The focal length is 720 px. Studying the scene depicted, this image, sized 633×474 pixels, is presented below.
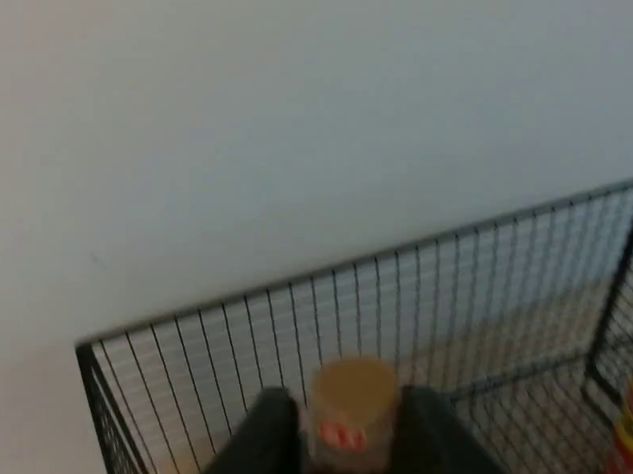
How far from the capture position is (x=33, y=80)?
0.381 m

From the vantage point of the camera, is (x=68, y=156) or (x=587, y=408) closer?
(x=68, y=156)

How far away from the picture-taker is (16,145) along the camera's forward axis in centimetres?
39.5

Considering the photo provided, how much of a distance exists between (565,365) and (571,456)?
3.70 inches

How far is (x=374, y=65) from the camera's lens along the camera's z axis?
1.537ft

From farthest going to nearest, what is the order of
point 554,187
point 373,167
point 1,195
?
point 554,187 → point 373,167 → point 1,195

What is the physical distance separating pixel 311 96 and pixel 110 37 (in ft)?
0.422

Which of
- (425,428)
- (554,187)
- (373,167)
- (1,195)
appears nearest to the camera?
(425,428)

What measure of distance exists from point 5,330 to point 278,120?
8.54 inches

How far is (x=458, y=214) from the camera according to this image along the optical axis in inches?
23.00

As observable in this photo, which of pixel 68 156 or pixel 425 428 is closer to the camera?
pixel 425 428

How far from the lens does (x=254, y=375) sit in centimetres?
57.8

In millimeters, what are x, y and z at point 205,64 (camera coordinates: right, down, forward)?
(-63, -99, 417)

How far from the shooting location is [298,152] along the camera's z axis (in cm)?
47.9

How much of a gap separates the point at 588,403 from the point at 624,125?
0.237m

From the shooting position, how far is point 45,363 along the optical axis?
1.599 ft

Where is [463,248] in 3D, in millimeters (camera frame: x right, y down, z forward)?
(124, 10, 603)

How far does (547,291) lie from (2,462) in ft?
1.643

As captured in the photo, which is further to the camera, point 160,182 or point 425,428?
point 160,182

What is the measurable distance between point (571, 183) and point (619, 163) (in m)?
0.052

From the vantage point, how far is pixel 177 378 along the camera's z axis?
540 mm

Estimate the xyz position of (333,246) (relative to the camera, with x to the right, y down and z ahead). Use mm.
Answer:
(13, 8, 543)

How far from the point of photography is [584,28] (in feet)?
1.726
